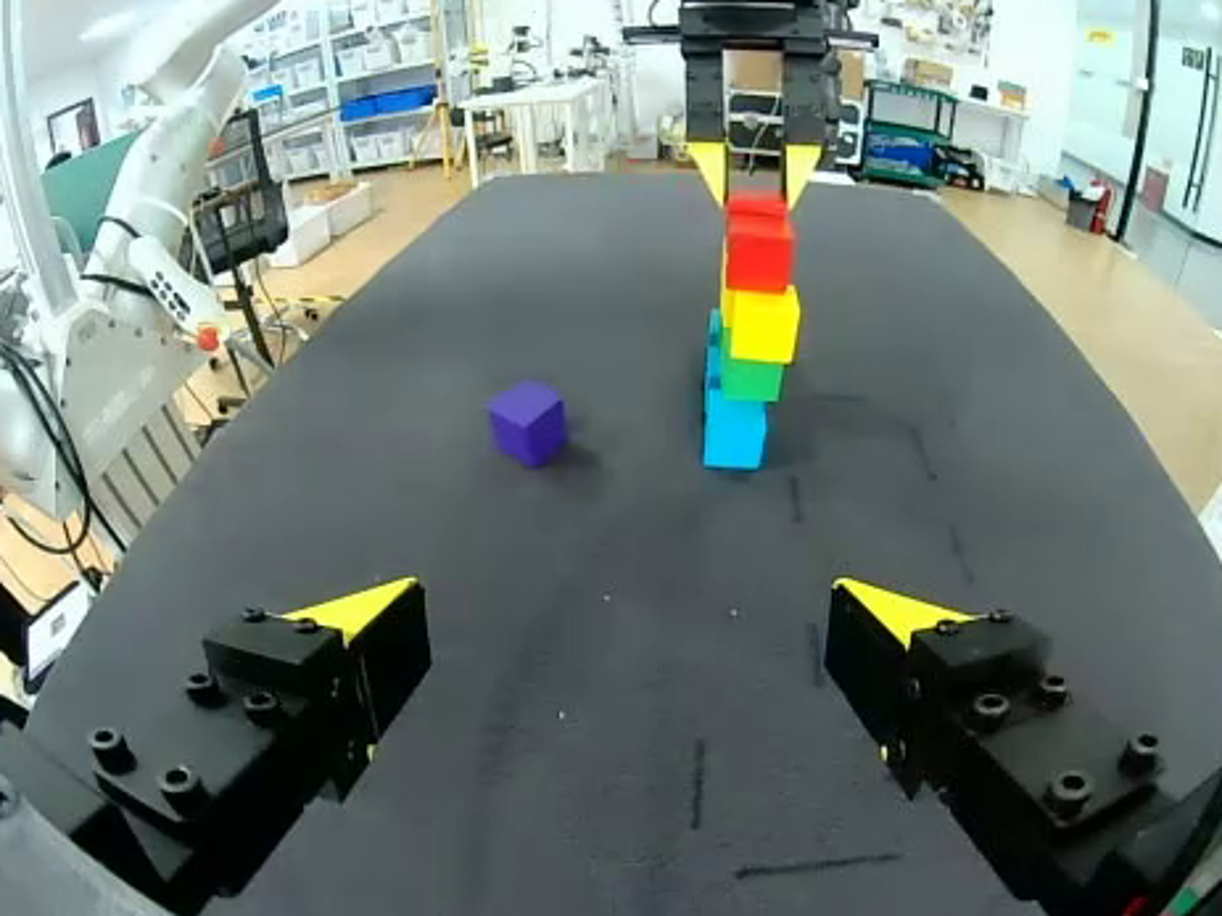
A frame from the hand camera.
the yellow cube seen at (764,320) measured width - 1.3 inches.
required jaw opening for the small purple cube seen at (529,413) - 1.4 inches.
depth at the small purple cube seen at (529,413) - 11.2 inches.
